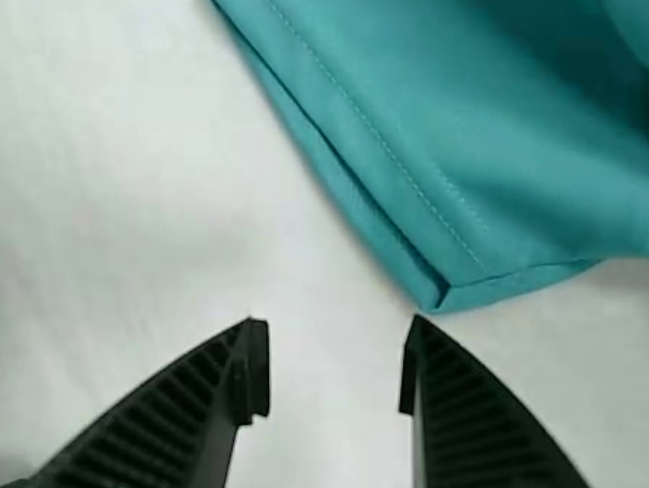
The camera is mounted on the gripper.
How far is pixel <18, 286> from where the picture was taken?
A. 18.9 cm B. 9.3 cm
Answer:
A.
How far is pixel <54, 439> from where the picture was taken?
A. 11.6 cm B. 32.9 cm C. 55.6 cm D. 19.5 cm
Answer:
D.
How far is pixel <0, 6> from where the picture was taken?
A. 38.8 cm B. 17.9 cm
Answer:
B.
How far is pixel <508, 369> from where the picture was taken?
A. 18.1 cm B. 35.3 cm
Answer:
A.
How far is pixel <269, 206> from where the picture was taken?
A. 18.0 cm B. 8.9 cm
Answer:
A.
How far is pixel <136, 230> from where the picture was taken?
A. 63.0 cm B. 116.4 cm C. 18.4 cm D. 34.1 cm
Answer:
C.
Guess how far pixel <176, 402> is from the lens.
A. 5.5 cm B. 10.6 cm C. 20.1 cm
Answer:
B.
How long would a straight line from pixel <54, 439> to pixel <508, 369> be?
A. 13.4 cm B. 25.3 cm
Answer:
A.
